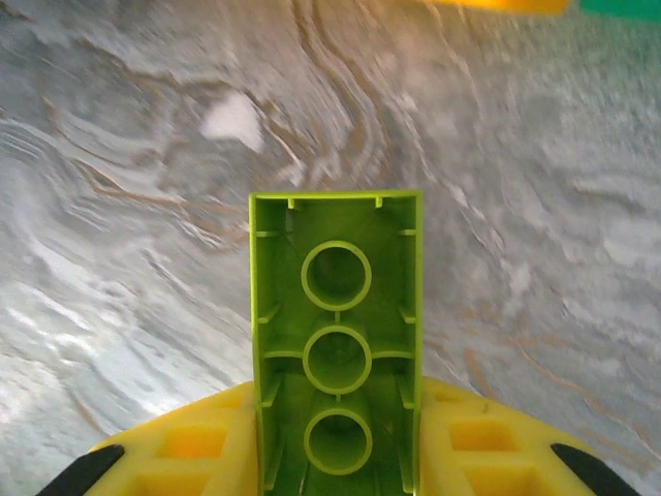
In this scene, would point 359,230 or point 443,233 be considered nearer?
point 359,230

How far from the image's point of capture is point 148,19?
140mm

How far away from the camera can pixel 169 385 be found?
0.135m

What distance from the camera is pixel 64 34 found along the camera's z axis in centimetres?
14.4

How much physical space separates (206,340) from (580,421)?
0.391 ft

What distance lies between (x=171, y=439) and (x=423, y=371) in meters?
0.079

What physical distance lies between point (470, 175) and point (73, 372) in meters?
0.150

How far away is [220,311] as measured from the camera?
134 millimetres

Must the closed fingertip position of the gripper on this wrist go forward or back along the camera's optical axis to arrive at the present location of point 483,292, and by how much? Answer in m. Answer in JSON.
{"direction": "forward", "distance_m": 0.030}

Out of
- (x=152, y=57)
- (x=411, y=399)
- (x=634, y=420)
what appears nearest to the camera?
(x=411, y=399)

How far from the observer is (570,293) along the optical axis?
121 mm

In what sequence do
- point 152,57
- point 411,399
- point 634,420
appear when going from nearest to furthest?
point 411,399 → point 634,420 → point 152,57

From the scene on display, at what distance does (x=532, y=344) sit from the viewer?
12.2 centimetres

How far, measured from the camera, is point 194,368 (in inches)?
5.29

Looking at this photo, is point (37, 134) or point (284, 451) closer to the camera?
point (284, 451)

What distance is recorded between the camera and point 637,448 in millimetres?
117

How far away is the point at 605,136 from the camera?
0.396 ft

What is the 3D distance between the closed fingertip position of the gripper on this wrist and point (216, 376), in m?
0.057

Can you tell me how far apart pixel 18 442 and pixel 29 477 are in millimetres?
13

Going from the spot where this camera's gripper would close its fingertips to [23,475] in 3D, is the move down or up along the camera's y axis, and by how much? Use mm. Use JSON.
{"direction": "down", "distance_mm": 44}

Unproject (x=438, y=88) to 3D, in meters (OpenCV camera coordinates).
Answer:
(0.034, -0.051, 0.127)

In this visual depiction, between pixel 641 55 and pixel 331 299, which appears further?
pixel 641 55

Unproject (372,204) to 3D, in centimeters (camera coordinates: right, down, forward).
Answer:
(0.9, -1.0, 9.1)

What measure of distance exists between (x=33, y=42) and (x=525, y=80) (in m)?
0.171

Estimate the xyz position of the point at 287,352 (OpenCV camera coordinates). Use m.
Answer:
(-0.009, 0.021, 0.083)

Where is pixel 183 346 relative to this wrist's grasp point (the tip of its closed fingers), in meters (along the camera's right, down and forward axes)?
(-0.051, -0.002, 0.042)

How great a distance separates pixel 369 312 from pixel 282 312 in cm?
2.0
